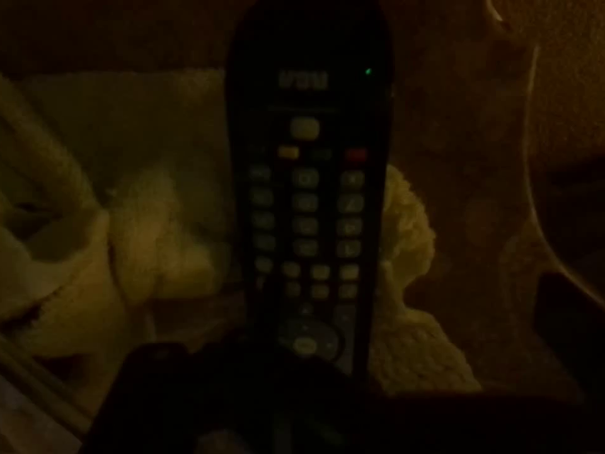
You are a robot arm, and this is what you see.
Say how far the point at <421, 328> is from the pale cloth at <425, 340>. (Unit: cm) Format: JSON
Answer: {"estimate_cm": 0.9}
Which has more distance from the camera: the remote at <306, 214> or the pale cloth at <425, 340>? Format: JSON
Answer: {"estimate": "pale cloth"}
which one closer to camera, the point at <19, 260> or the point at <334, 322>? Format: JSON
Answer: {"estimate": "point at <19, 260>"}
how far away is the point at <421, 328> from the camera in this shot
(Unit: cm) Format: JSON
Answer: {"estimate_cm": 19.8}
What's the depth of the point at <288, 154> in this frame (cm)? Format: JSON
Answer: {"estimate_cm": 13.6}
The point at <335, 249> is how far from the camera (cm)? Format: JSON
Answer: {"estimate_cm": 15.2}
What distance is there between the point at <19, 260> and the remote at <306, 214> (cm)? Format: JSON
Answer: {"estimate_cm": 8.1}
